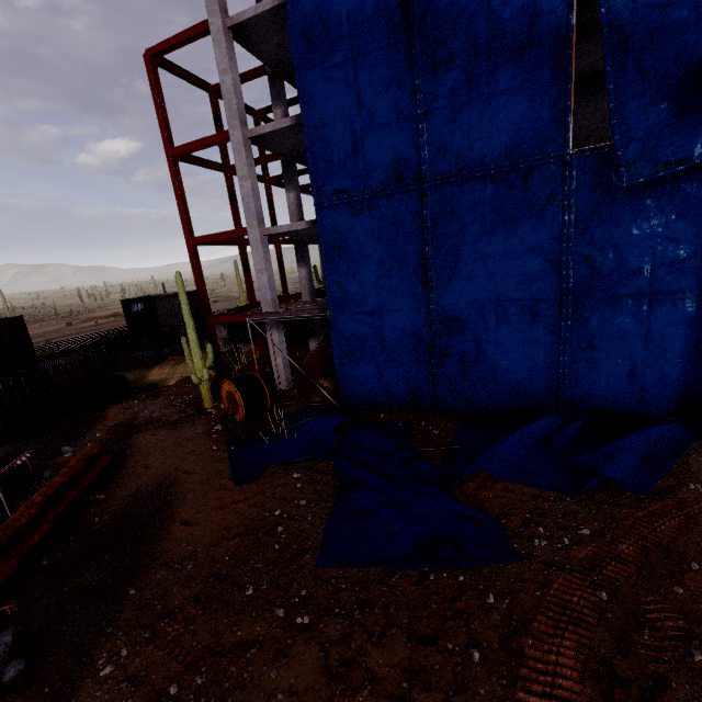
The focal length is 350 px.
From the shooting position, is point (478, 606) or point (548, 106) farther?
point (548, 106)

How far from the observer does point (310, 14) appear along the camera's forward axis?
11.1 m

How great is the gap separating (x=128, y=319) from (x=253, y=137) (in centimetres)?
1897

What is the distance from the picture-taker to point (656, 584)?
596 cm

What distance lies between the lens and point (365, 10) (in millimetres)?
10523

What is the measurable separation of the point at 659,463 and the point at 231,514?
10922 millimetres

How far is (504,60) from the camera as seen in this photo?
9.70 metres

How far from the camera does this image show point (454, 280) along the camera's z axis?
11.7 m

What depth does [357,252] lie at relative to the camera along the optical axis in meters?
12.7

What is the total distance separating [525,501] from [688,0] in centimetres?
1211

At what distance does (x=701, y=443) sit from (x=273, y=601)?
1151 centimetres

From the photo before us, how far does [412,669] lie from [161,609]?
187 inches

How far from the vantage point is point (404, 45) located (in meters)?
10.4

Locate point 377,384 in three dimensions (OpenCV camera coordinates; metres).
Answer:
(1.06, 1.32, 13.82)

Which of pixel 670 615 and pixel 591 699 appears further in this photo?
pixel 670 615

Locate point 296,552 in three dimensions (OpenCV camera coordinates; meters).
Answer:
(-1.17, 4.35, 7.58)

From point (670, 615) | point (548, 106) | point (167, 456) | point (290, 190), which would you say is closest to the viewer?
point (670, 615)

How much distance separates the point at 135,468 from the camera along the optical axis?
11.9m

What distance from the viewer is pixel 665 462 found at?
8852mm

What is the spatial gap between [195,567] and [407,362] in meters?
8.88

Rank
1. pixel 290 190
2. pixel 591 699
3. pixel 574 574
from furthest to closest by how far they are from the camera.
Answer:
1. pixel 290 190
2. pixel 574 574
3. pixel 591 699

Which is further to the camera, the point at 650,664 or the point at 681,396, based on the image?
the point at 681,396

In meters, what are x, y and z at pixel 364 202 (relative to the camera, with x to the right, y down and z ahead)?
(0.47, -5.11, 12.08)
